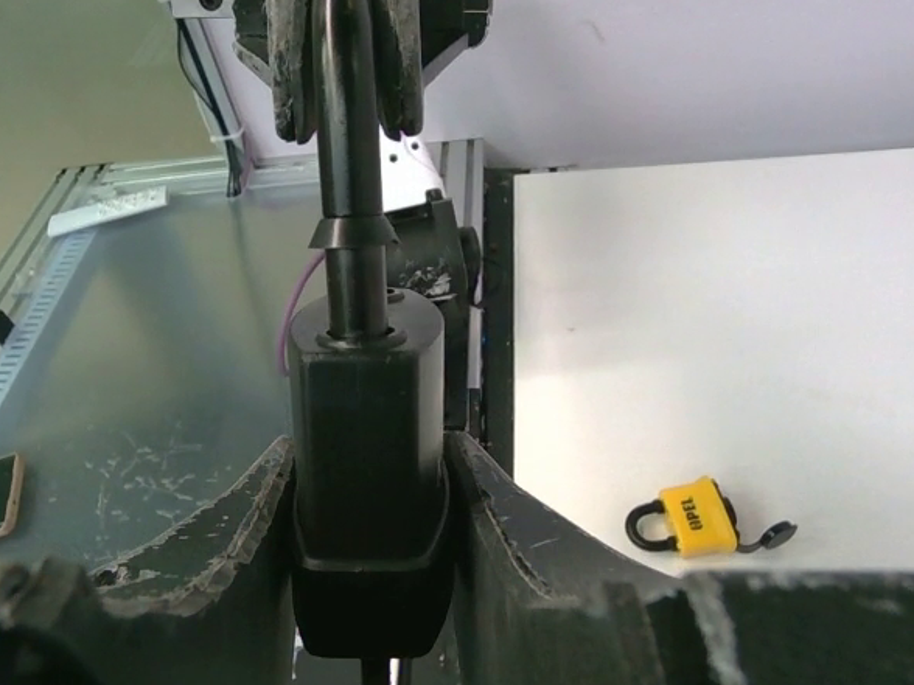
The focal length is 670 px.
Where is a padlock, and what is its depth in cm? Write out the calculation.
Pixel: (694, 507)
Opposite edges: (706, 477), (713, 553)
Apparent span = √((713 - 706)² + (553 - 477)²) = 76 px
Actual span ≈ 4.8 cm
Distance from the camera = focal length · actual span / apparent span = 670 · 4.8 / 76 = 42.3 cm
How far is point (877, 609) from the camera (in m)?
0.03
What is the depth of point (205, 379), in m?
0.62
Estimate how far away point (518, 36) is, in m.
0.69
